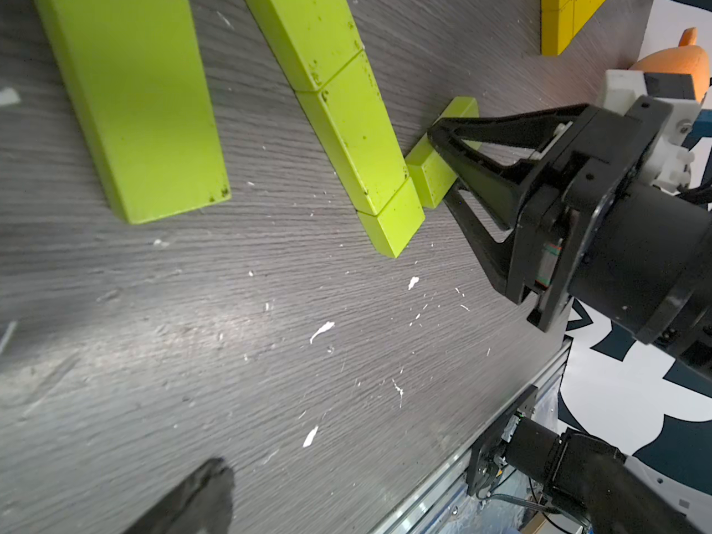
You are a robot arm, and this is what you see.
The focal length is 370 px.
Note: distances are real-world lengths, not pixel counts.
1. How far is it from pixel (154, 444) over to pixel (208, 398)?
roughly 22 millimeters
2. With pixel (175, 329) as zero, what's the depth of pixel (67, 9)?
roughly -49 millimeters
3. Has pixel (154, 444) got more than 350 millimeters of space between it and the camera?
no
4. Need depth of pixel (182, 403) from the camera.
roughly 150 millimeters
